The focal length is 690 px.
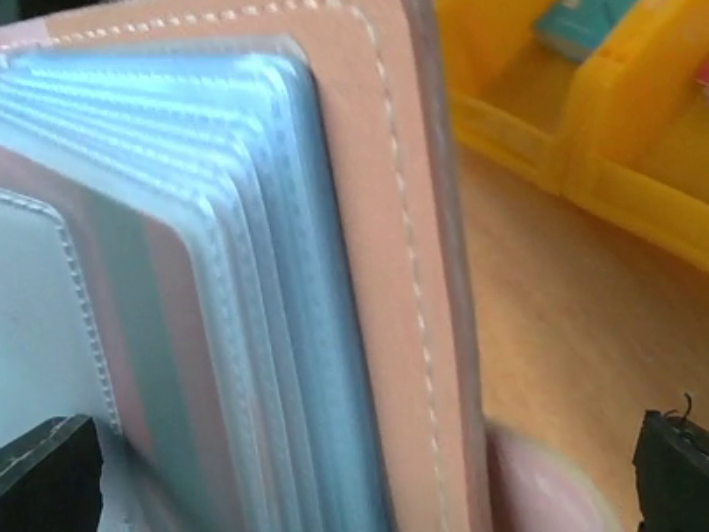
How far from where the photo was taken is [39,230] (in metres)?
0.08

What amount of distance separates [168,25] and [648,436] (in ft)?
0.26

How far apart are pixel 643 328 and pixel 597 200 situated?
6.6 cm

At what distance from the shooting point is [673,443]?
0.09 m

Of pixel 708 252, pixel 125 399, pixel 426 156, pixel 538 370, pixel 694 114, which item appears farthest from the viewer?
pixel 694 114

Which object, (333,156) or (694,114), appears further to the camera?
(694,114)

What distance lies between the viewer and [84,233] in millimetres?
79

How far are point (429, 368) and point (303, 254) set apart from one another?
1.7 centimetres

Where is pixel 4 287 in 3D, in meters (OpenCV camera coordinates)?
(-0.048, 0.003, 0.095)

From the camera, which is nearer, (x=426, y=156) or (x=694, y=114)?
(x=426, y=156)

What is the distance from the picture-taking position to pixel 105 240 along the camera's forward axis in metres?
0.08

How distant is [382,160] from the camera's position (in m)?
0.06

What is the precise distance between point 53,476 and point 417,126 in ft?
0.20

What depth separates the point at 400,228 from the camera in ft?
0.21

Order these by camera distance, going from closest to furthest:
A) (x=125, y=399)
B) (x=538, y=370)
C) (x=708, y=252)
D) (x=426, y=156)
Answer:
(x=426, y=156) → (x=125, y=399) → (x=708, y=252) → (x=538, y=370)

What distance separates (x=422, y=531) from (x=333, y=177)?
41 millimetres

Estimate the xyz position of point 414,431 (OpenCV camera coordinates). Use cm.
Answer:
(0.6, 1.7, 7.3)

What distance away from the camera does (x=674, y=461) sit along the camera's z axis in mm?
84

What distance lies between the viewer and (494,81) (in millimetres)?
447

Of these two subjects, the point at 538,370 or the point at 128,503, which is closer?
the point at 128,503

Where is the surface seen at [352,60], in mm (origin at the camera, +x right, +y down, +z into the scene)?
(0, -19, 62)

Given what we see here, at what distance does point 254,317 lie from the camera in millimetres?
69
